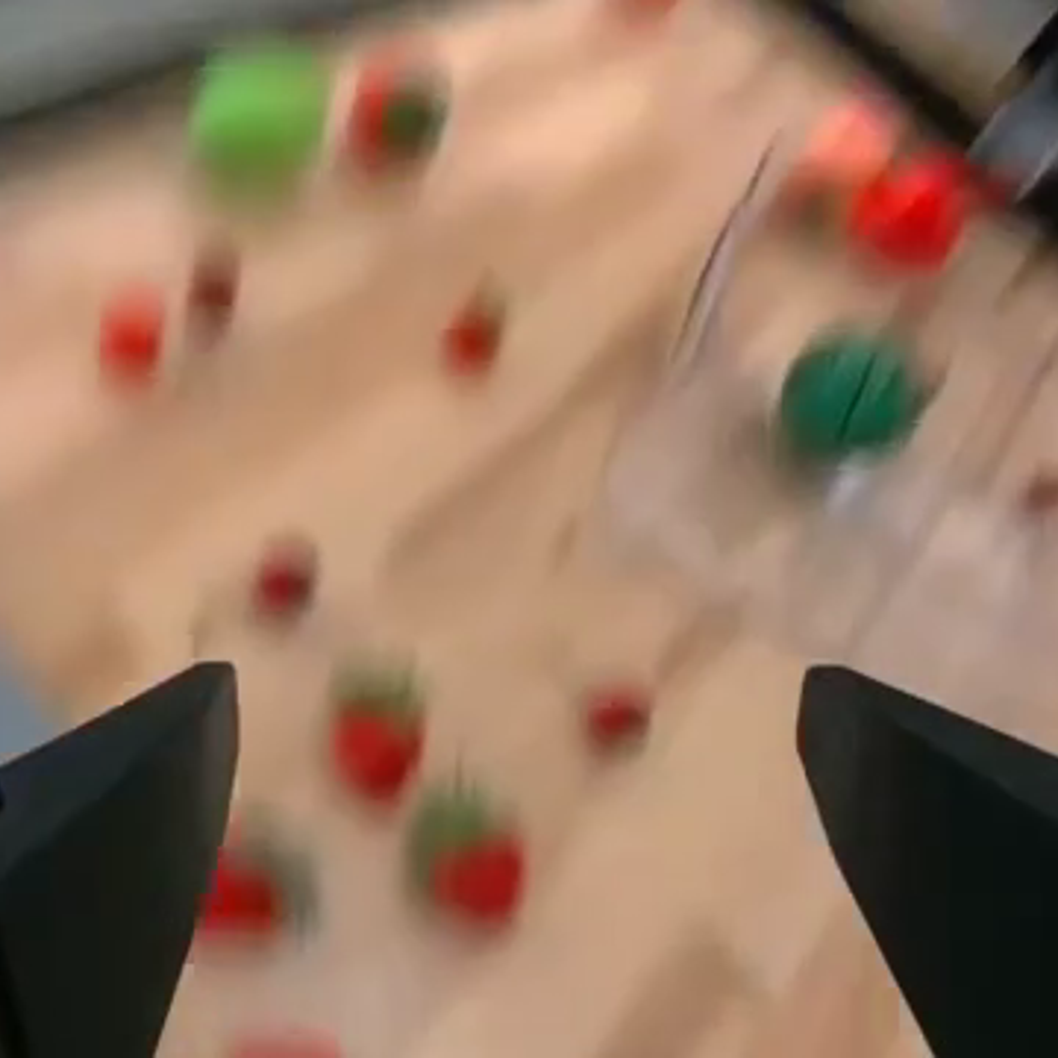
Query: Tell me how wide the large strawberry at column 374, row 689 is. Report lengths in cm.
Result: Best guess: 3.0 cm.
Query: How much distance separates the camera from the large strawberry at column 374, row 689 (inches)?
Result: Its depth is about 12.4 in.
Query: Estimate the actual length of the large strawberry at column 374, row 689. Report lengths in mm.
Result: About 45 mm.
